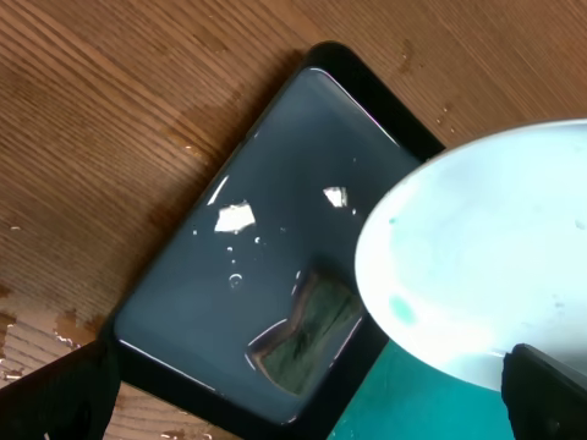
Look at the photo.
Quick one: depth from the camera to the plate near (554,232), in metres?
approx. 0.169 m
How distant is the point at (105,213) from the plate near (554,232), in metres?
approx. 0.266 m
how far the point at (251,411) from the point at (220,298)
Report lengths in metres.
approx. 0.097 m
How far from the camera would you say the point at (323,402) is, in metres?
approx. 0.321 m
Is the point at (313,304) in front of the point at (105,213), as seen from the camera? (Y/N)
N
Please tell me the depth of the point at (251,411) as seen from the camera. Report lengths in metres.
approx. 0.318 m
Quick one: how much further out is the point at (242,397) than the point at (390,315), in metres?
approx. 0.092 m
